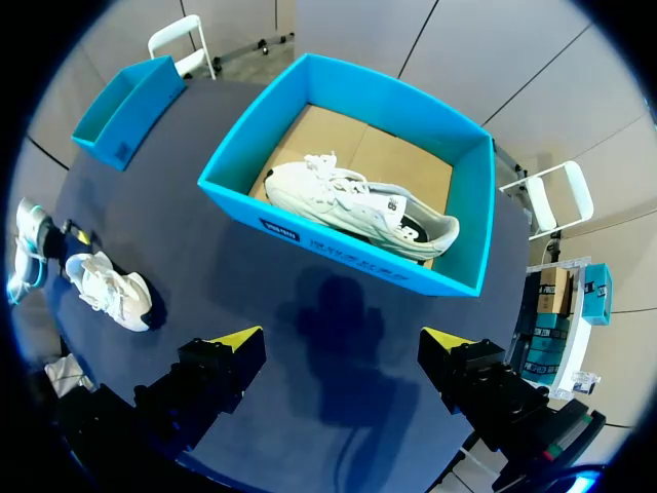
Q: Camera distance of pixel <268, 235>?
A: 34.3 cm
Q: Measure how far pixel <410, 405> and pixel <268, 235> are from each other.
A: 41.6 cm
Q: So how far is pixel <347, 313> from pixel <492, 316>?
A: 33.5 cm
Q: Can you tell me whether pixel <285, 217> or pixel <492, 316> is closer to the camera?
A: pixel <285, 217>
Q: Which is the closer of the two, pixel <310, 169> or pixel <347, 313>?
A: pixel <310, 169>
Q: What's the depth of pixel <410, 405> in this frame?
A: 33.4 cm
